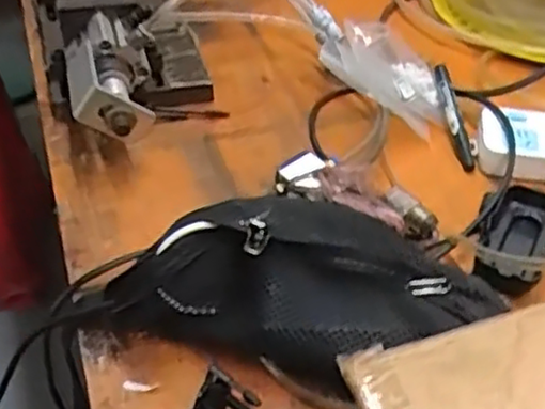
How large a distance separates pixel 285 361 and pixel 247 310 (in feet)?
0.137

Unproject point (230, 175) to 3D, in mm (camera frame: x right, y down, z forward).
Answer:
(-37, -25, 693)

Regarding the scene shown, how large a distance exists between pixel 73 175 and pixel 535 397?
464 mm

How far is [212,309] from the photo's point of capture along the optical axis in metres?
0.494

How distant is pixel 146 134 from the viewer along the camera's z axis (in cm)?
68.4

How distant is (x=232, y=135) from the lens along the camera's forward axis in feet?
2.371

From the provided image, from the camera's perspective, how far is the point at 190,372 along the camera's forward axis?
49.6 centimetres

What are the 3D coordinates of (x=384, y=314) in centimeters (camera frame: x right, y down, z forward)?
(7.3, 7.2, 47.9)

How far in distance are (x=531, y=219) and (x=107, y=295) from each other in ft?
1.155

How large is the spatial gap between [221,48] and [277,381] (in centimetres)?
45.3

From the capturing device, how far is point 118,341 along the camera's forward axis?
1.733 ft

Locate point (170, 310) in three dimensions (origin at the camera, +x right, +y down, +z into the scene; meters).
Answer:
(-0.066, 0.070, 0.492)

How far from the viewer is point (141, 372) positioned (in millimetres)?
496

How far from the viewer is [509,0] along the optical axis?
0.878 m

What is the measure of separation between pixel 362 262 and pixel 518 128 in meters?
0.289

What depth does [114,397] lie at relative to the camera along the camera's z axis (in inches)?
18.94

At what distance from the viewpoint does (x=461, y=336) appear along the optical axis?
13.95 inches
